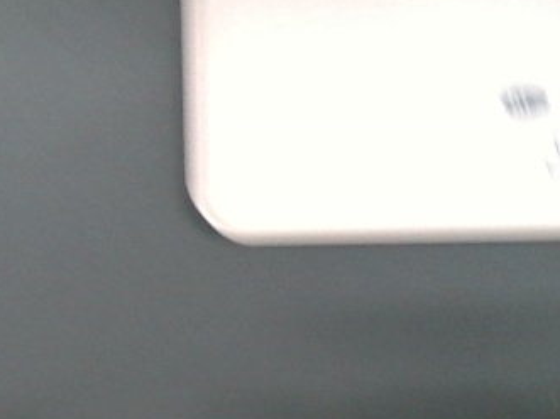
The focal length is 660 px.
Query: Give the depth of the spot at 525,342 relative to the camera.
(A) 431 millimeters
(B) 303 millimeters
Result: (A) 431 millimeters
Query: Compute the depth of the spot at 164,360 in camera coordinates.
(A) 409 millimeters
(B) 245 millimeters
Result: (A) 409 millimeters
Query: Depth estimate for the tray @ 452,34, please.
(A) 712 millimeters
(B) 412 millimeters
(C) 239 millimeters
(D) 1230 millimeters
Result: (B) 412 millimeters
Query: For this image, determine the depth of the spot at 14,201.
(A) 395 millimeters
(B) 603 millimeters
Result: (A) 395 millimeters
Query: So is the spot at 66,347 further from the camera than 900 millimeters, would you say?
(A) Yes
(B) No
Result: (B) No
